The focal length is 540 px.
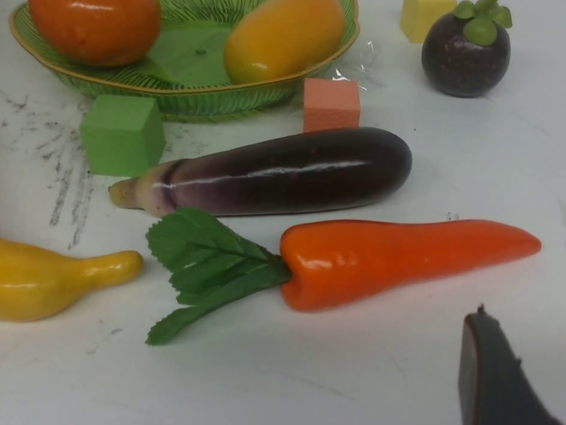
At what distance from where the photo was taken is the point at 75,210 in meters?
0.316

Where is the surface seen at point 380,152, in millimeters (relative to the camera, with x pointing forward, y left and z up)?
(298, -54, 33)

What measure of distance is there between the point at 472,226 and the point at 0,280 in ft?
0.728

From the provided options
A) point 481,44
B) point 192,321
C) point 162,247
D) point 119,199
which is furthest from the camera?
point 481,44

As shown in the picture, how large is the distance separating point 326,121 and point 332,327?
138mm

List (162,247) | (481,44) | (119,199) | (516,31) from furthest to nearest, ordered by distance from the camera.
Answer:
1. (516,31)
2. (481,44)
3. (119,199)
4. (162,247)

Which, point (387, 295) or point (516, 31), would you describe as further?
point (516, 31)

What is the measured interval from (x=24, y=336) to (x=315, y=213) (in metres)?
0.156

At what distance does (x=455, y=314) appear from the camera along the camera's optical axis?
261mm

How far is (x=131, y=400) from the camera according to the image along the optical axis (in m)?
0.232

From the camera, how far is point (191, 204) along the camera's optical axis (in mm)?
296

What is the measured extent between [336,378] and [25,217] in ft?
0.632

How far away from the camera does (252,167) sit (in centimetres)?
29.2

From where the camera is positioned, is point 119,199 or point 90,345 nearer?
point 90,345

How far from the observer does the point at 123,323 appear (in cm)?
25.9

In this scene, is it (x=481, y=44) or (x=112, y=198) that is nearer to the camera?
(x=112, y=198)

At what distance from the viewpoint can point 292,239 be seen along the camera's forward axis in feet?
0.816

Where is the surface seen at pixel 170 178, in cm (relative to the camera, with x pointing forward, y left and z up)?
(29.5, 5.9, 1.8)

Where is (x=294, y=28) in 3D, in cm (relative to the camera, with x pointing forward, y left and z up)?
(36.6, -0.8, 12.2)

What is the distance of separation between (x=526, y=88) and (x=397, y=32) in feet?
0.423

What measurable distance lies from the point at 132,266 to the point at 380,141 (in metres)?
0.145

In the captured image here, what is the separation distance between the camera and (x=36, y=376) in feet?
0.788

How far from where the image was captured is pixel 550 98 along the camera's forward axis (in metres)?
0.406
